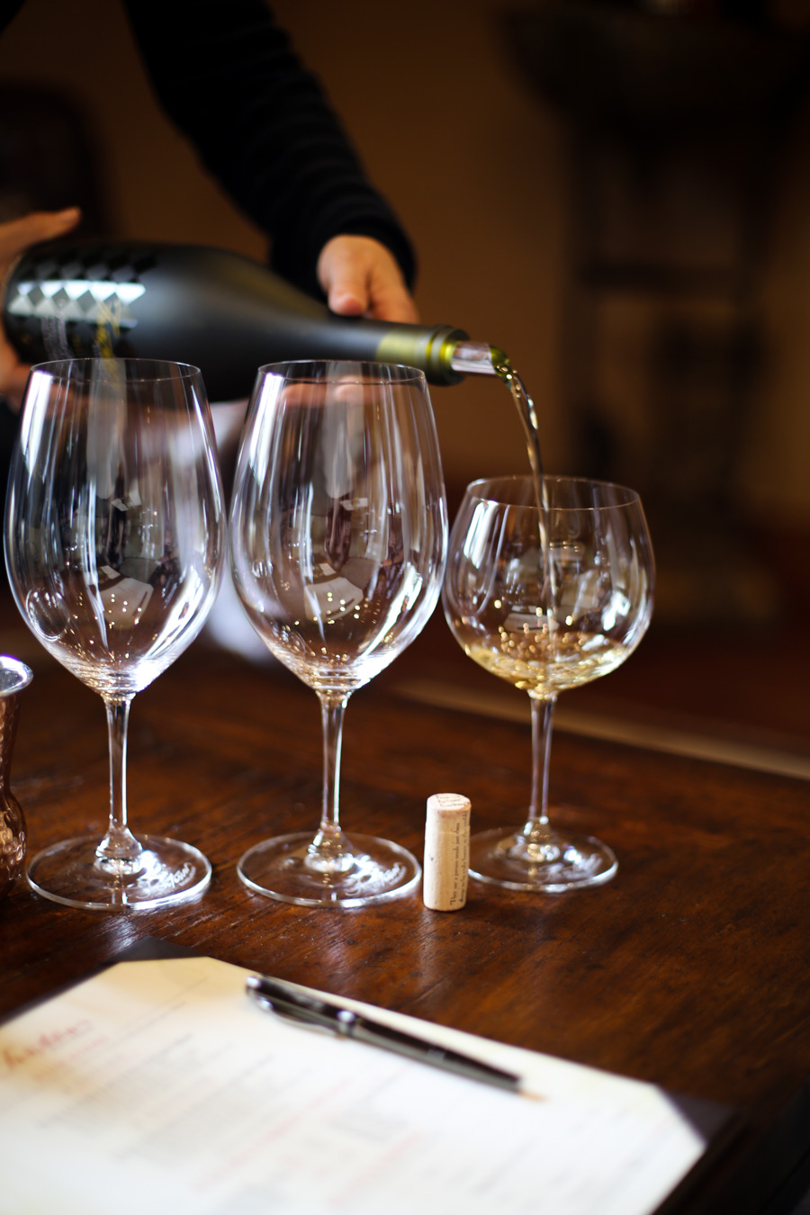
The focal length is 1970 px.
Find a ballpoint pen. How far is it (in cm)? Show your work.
Pixel: (369, 1030)
Edge pixels: (247, 985), (520, 1086)
Span in the image = √((520 − 247)² + (1086 − 985)²) = 291 px
True span ≈ 10.5 cm
Distance = focal length × true span / span in the image = 1970 × 10.5 / 291 = 71.1 cm
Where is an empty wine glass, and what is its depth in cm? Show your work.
Pixel: (337, 577)
Edge pixels: (329, 905), (344, 362)
Span in the image = √((344 − 329)² + (905 − 362)²) = 543 px
True span ≈ 22.5 cm
Distance = focal length × true span / span in the image = 1970 × 22.5 / 543 = 81.6 cm
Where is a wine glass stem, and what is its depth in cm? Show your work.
Pixel: (117, 828)
Edge pixels: (117, 700), (118, 868)
Span in the image = √((118 − 117)² + (868 − 700)²) = 168 px
True span ≈ 7.2 cm
Distance = focal length × true span / span in the image = 1970 × 7.2 / 168 = 84.4 cm
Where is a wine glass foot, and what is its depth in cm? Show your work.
Pixel: (124, 888)
Edge pixels: (27, 877), (209, 874)
Span in the image = √((209 − 27)² + (877 − 874)²) = 182 px
True span ≈ 7.7 cm
Distance = focal length × true span / span in the image = 1970 × 7.7 / 182 = 83.3 cm
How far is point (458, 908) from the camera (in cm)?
82.8
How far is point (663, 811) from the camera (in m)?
0.954
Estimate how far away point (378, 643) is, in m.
0.833
